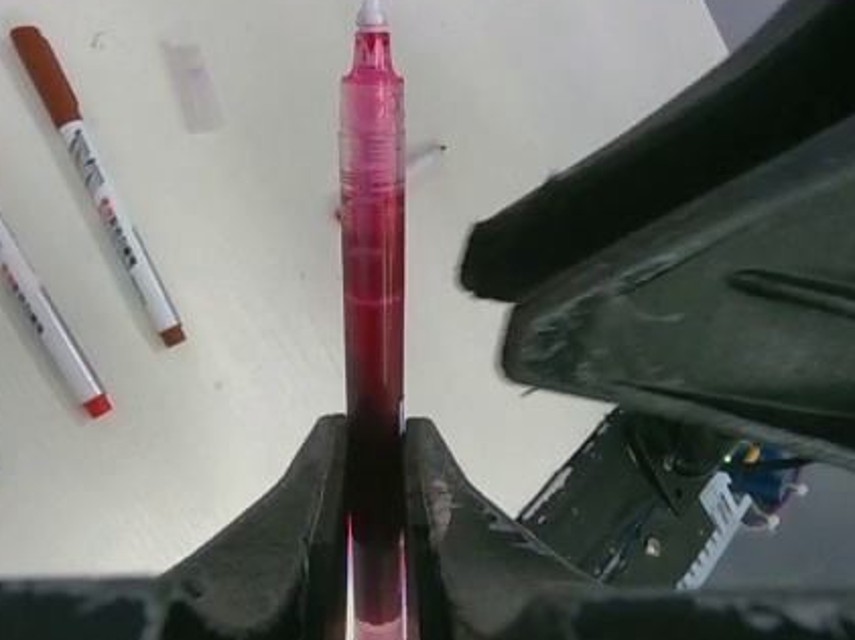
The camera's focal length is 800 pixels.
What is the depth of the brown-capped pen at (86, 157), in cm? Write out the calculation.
Physical span ≈ 14.0 cm
Edge pixels: (22, 26), (178, 344)
Span in pixels = √((178 - 22)² + (344 - 26)²) = 354 px
Depth = focal length × physical span / span in pixels = 800 × 14.0 / 354 = 31.6 cm
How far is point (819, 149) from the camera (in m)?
0.114
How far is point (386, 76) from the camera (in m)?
0.108
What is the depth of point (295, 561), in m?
0.082
